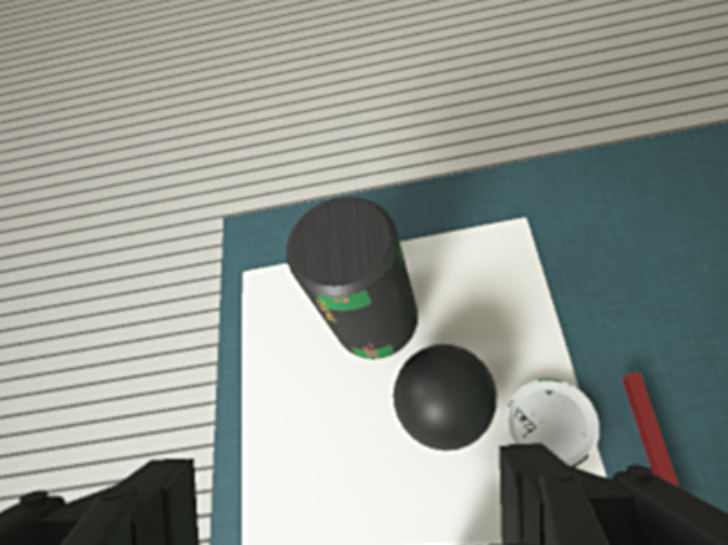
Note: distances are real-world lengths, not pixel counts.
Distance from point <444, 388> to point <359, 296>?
0.075 metres
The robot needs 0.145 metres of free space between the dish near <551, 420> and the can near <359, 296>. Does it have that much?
Nope
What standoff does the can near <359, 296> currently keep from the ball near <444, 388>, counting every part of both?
0.019 metres
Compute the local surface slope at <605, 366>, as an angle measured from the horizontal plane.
0°
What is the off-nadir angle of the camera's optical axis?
29°
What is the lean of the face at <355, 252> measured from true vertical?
90°
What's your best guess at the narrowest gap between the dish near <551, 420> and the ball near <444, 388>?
0.013 metres
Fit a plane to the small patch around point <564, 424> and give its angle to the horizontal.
0°
